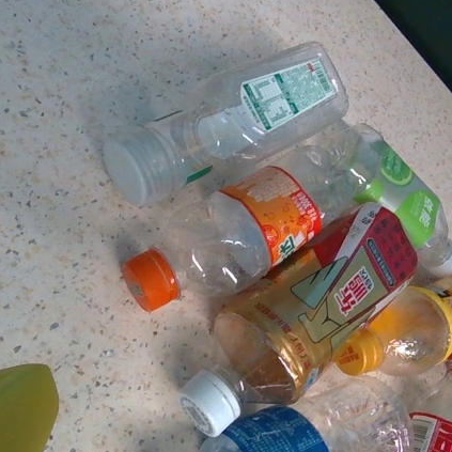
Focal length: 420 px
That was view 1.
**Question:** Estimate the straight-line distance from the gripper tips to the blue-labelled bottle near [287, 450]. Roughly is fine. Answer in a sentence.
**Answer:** It's 5 inches.

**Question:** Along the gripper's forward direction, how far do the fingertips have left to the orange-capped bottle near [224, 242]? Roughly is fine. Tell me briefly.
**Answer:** About 5 inches.

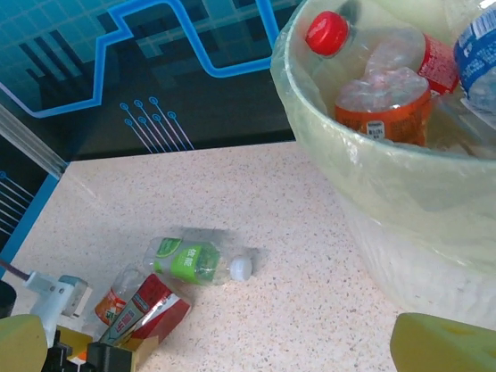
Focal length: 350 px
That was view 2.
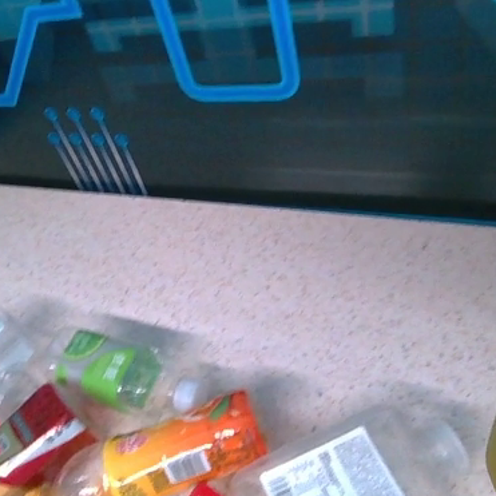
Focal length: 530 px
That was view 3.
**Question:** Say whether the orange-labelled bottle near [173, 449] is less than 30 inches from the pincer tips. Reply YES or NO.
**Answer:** YES

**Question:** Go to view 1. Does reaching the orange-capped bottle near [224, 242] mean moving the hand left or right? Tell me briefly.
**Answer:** My answer: left.

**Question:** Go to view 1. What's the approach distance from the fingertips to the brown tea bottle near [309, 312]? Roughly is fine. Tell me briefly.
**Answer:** Estimated 4 inches.

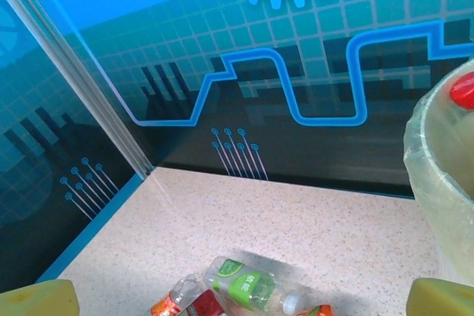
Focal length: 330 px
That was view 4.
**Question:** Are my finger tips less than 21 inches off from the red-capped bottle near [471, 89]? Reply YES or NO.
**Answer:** YES

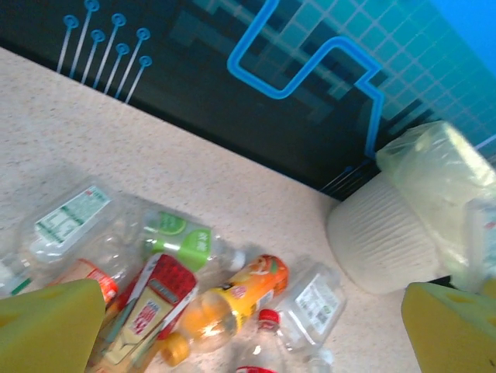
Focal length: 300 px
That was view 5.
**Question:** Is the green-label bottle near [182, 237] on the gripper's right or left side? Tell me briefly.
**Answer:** Left.

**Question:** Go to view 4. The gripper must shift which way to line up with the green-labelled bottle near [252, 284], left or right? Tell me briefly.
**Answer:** Going by the photo, right.

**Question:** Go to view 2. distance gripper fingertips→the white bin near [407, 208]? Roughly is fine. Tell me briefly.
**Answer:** 6 inches, roughly.

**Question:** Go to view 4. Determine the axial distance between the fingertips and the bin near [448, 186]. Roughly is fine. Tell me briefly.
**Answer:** Close to 5 inches.

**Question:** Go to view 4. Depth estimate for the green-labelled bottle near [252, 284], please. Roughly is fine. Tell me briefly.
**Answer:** Roughly 20 inches.

